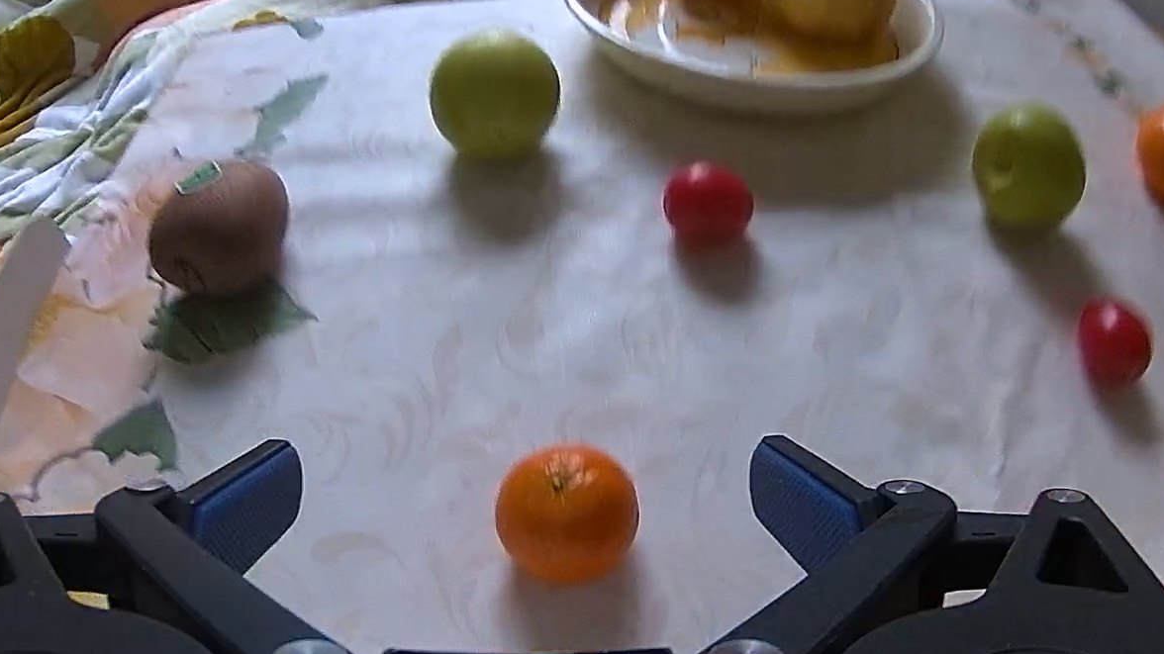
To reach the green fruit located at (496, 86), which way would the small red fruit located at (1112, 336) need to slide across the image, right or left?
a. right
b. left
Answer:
b. left
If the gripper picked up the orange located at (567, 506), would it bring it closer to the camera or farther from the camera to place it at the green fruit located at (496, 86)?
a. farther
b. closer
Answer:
a. farther
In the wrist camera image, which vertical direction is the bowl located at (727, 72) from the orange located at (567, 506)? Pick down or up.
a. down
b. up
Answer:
b. up
